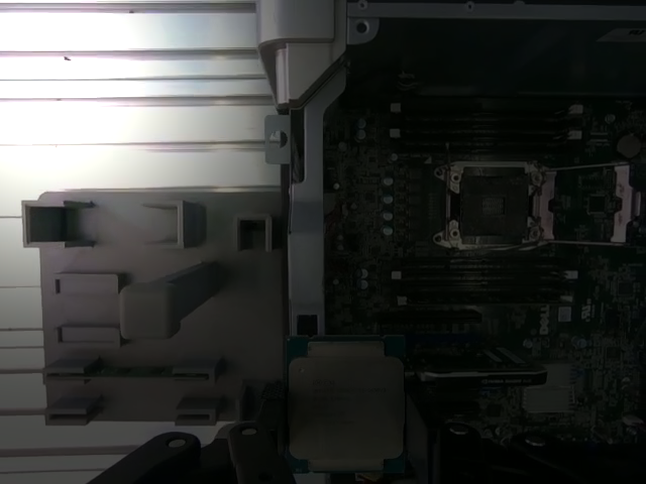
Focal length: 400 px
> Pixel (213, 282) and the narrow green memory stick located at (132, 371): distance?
approximately 109 millimetres
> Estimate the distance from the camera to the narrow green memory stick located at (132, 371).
approximately 350 millimetres
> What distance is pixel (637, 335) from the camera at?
approximately 354 millimetres
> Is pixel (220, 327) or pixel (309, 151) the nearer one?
pixel (309, 151)
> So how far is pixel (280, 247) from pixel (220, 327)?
approximately 92 millimetres
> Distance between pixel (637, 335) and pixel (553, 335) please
approximately 76 millimetres
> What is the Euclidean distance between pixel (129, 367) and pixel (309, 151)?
approximately 276 millimetres
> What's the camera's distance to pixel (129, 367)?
approximately 356 millimetres
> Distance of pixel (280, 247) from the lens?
approximately 348 millimetres
